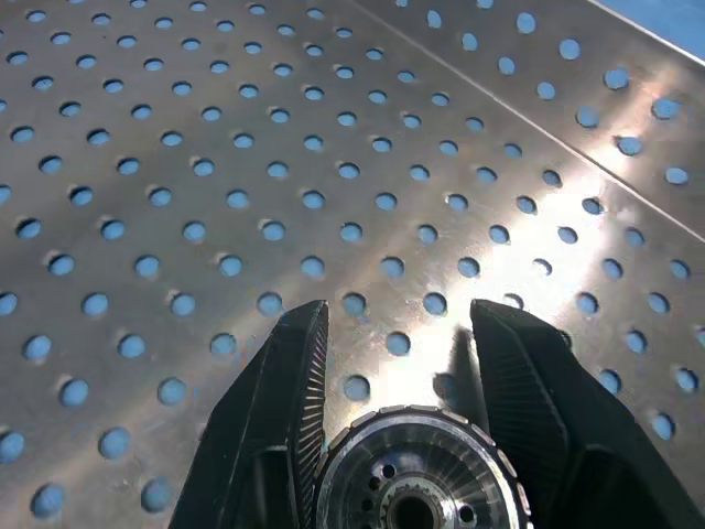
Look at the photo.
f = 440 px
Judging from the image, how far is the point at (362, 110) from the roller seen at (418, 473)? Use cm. 11.5 cm
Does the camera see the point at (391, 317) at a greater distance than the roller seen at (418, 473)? yes
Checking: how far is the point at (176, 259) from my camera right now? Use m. The point at (176, 259) sits about 0.121 m away.
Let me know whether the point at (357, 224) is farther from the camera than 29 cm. no
